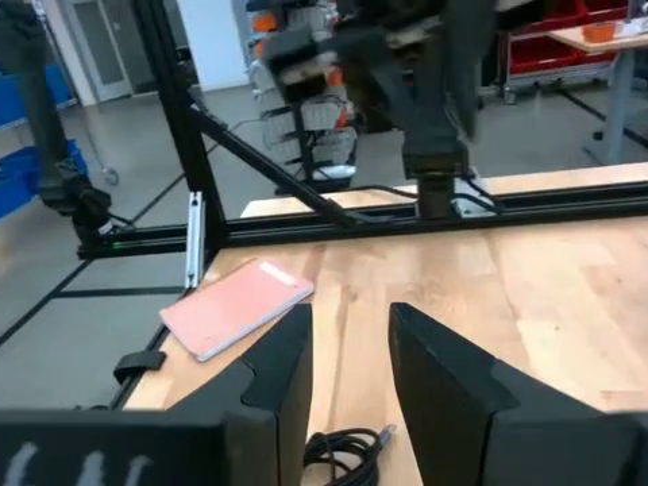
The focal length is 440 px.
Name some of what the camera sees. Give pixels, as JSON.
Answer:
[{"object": "cable", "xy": [344, 452]}]

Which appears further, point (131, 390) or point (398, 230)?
point (398, 230)

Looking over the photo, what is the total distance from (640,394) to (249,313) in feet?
1.302

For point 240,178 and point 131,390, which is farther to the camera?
point 240,178

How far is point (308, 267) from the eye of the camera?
623mm

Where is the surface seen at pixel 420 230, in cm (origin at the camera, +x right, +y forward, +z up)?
(14.2, 65.2, 1.9)

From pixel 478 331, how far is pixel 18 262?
3109 mm

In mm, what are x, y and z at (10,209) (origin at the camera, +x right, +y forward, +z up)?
(-2107, 2828, 222)

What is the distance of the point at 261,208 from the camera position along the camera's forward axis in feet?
2.673

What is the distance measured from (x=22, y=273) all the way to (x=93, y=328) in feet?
3.297

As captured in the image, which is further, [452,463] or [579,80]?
[579,80]

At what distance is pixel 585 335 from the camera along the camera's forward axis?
438mm

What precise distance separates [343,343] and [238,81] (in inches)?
206.67

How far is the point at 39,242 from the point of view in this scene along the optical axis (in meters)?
2.945

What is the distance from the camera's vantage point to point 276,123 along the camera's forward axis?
2619 mm

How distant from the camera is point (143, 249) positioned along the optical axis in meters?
0.738

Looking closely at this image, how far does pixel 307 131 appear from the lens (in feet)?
8.612

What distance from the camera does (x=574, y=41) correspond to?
2.126 metres
